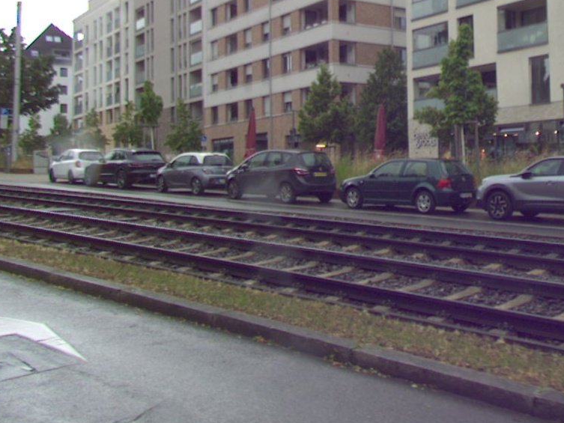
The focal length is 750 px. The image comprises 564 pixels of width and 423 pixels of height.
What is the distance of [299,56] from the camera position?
54487mm

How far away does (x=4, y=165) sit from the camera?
172 ft

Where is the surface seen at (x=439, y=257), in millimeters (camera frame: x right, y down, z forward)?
(2264, 646, 10659)

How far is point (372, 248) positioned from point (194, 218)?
6.87 meters

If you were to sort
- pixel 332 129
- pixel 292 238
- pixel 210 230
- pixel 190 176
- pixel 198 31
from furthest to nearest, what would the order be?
pixel 198 31, pixel 332 129, pixel 190 176, pixel 210 230, pixel 292 238

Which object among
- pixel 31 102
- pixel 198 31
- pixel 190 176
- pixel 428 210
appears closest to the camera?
pixel 428 210

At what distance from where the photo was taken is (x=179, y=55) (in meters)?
74.3

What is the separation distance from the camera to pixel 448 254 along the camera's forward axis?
34.8 feet

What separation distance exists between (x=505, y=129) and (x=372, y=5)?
19017 millimetres

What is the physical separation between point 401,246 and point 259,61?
50.3 m

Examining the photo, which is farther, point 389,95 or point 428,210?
point 389,95

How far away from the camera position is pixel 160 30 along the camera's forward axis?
3071 inches

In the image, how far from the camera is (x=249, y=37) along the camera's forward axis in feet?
202

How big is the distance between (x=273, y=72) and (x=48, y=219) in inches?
1699

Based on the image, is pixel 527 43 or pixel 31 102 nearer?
pixel 527 43

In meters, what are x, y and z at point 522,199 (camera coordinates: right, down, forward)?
(5.55, -0.24, 16.80)

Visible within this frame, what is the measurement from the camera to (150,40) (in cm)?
8059

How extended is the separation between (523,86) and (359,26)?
18.5m

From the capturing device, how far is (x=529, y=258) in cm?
949

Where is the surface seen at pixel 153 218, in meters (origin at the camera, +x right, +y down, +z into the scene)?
(-2.65, 0.10, 16.45)

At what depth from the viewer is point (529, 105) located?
3560 cm

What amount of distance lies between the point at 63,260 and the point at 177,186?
18.2 meters
